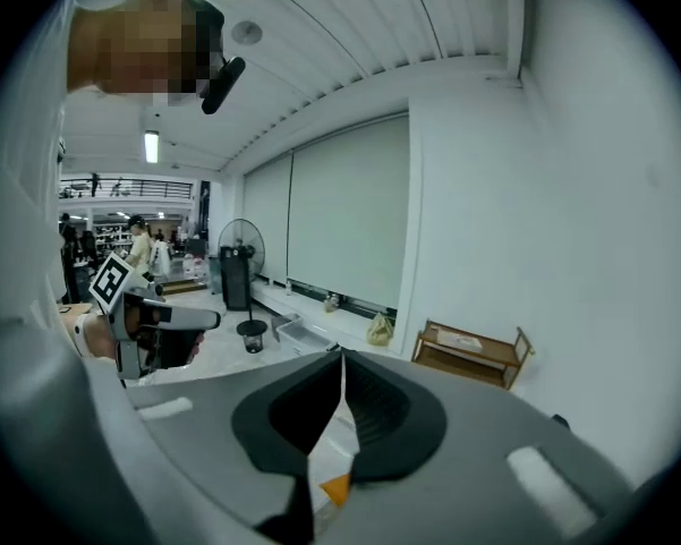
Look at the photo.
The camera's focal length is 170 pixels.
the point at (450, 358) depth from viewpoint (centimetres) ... 108
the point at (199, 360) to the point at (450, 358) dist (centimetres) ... 227
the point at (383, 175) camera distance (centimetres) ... 147
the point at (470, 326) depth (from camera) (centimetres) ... 104
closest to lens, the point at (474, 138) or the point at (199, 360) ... point at (474, 138)
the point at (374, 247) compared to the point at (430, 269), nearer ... point at (430, 269)
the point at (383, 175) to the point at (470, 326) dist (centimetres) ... 149
